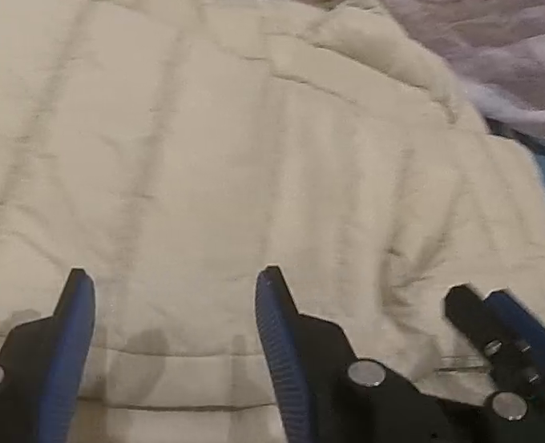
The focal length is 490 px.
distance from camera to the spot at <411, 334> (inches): 9.3
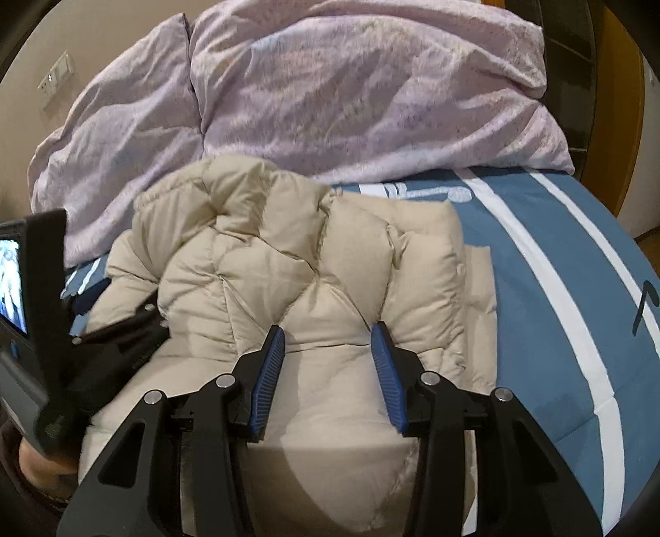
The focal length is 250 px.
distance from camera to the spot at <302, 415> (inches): 3.4
